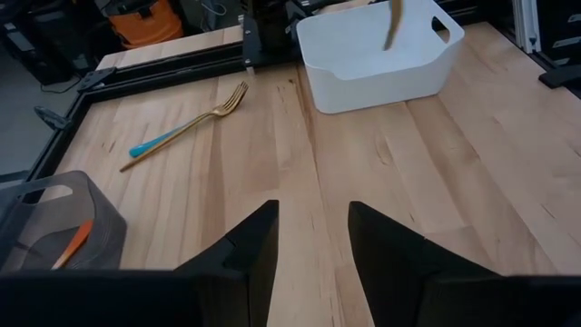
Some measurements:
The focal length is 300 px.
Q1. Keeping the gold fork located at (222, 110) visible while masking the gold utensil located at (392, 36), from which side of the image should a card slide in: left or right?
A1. right

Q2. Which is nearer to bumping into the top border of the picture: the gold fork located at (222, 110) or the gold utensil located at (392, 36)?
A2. the gold utensil

